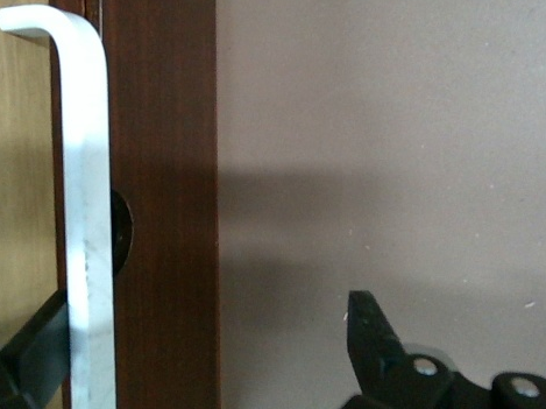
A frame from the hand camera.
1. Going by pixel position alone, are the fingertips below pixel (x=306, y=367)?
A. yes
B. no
B. no
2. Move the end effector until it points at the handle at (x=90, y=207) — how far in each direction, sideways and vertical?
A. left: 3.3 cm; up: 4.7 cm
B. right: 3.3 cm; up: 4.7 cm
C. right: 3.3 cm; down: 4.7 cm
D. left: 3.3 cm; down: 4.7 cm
A. left: 3.3 cm; up: 4.7 cm
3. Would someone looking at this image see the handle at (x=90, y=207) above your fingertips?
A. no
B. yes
B. yes
